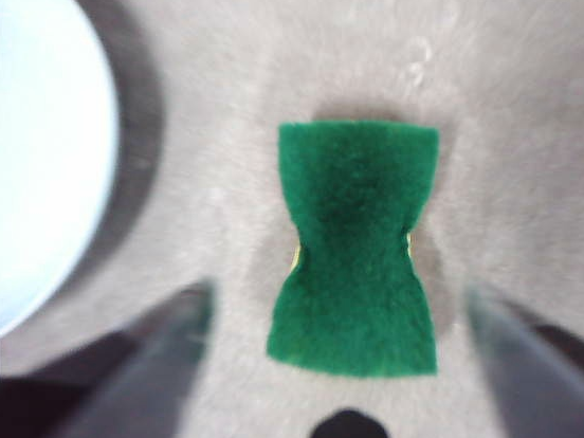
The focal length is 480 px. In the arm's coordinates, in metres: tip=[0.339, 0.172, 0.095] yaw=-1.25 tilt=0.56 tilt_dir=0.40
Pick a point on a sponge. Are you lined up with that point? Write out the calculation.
Sponge: pixel (350, 315)
Going straight down, the gripper lands at: (347, 287)
Offset right in the picture ≈ 0.001 m
Offset up in the picture ≈ -0.011 m
Picture right, in the arm's axes = (cos(yaw), sin(yaw)) = (cos(-1.25), sin(-1.25)) = (0.315, -0.949)
Picture up, in the arm's axes = (-sin(yaw), cos(yaw)) = (0.949, 0.315)
Move = offset right · picture right + offset up · picture up = 0.001 · (0.315, -0.949) + (-0.011) · (0.949, 0.315) = (-0.010, -0.004) m
Goal = tip + move = (0.339, 0.172) + (-0.010, -0.004) = (0.329, 0.168) m
Length of the move = √((-0.010)² + (-0.004)²) = 0.011 m
Lined up (within 0.02 m)? 0.011 < 0.02, so yes
